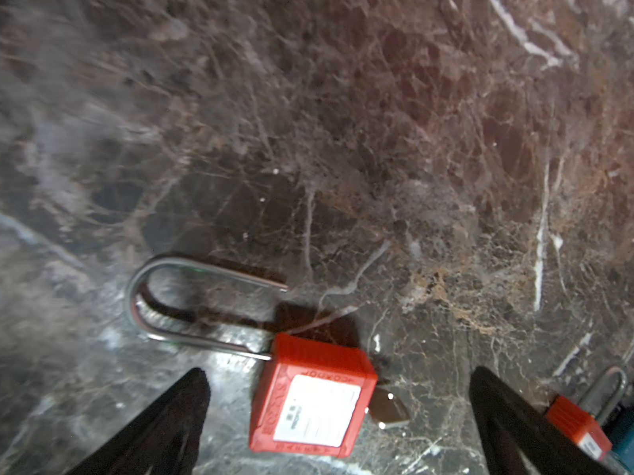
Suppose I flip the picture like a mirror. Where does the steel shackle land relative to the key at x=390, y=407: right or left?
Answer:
right
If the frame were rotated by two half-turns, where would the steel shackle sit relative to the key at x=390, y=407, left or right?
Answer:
left
